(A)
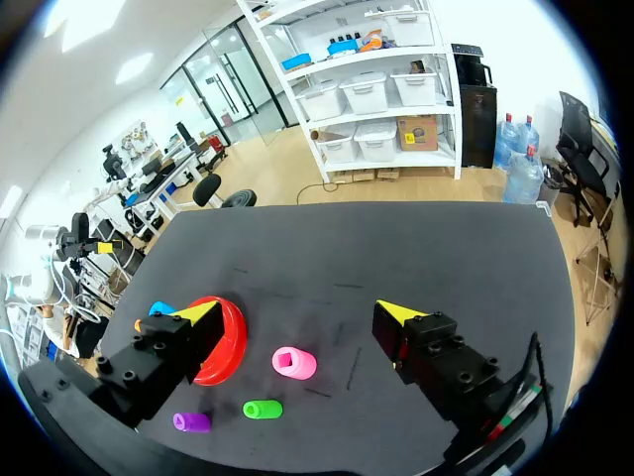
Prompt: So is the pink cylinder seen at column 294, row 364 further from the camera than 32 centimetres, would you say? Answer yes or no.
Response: No.

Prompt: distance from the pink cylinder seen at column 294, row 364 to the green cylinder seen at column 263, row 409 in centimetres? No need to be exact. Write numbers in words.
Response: Seven centimetres.

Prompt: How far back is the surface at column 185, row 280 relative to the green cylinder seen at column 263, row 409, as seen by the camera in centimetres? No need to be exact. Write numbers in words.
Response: Twenty-eight centimetres.

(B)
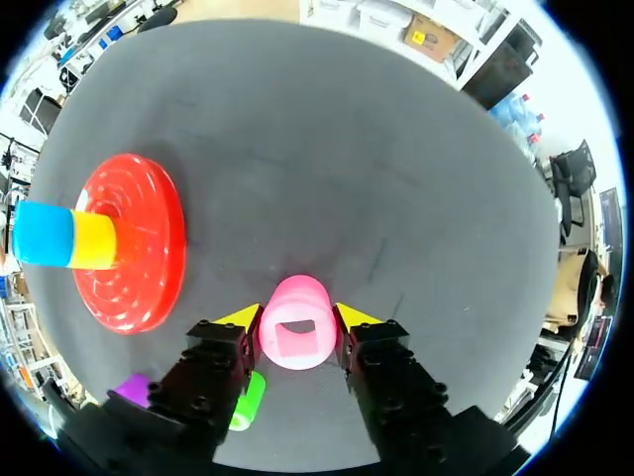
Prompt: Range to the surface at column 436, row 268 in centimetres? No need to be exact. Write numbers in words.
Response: Fifteen centimetres.

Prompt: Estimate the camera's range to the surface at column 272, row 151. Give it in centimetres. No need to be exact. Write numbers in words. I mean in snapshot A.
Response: Two hundred ninety-two centimetres.

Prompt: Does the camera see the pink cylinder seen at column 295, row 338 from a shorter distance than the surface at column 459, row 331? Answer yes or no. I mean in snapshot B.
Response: Yes.

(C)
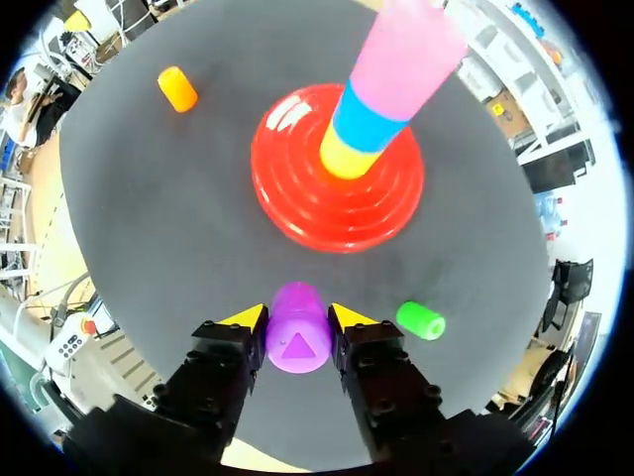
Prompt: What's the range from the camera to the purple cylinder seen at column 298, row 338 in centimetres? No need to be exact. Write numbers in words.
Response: Eight centimetres.

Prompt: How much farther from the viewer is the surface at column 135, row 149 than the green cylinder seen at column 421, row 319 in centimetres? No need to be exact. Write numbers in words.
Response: Three centimetres.

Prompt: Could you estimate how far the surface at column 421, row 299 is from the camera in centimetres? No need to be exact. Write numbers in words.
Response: Twenty centimetres.

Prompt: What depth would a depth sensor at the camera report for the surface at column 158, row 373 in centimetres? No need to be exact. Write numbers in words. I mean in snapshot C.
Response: Seventeen centimetres.

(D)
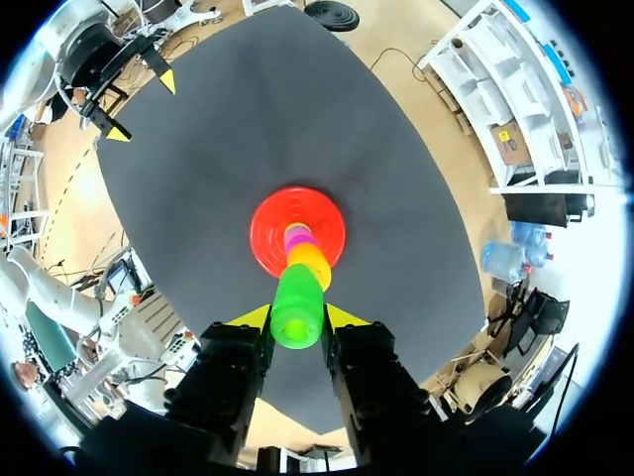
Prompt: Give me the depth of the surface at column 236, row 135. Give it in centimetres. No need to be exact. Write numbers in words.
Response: Thirty-six centimetres.

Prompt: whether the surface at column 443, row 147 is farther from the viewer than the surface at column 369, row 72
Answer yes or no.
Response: Yes.

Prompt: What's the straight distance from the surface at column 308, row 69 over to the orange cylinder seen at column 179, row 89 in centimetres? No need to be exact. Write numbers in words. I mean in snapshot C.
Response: Fifteen centimetres.

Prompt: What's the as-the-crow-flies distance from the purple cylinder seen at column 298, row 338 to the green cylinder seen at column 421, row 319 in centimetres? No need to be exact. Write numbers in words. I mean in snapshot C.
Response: Fourteen centimetres.

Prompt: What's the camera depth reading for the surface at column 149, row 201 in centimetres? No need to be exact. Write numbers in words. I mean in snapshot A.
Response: One hundred fifty-eight centimetres.

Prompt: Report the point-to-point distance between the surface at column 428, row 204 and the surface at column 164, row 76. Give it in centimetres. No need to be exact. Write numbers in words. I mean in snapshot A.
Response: Five hundred seventy-four centimetres.

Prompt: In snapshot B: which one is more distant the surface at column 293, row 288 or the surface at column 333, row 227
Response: The surface at column 333, row 227.

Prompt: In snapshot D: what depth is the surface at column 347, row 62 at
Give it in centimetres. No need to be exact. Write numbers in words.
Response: Thirty-five centimetres.

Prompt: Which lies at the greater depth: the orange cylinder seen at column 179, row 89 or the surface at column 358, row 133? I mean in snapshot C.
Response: The orange cylinder seen at column 179, row 89.

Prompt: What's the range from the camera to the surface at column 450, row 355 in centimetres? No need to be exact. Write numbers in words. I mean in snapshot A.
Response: Five centimetres.

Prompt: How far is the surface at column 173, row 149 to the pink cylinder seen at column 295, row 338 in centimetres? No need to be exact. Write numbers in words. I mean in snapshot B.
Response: Nineteen centimetres.

